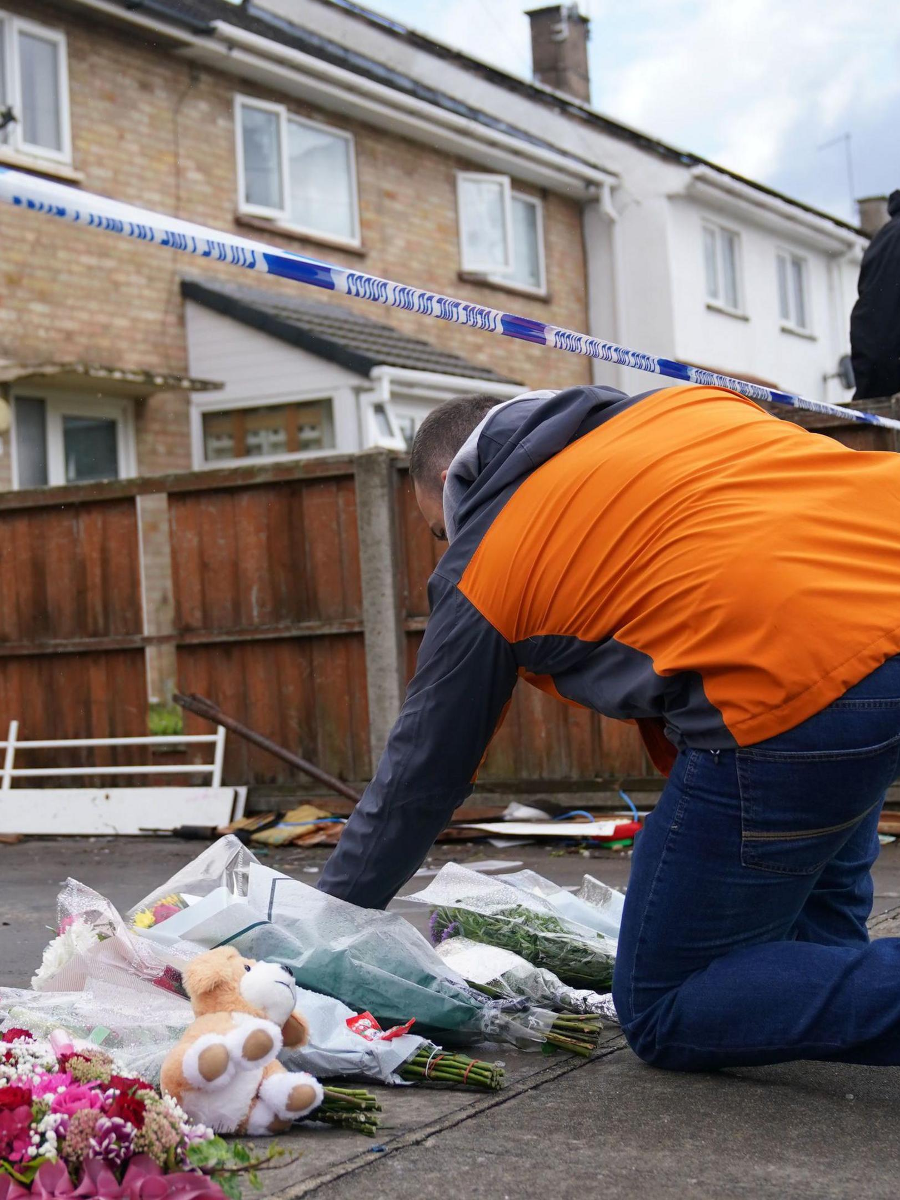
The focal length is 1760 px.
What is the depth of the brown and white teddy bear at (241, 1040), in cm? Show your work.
Endpoints: (226, 945), (225, 1133)
True size ~ 29.2 cm
Size in pixels = sqrt((226 - 225)**2 + (1133 - 945)**2) = 188 px
Depth = focal length * true size / size in pixels = 1760 * 29.2 / 188 = 273.4 cm
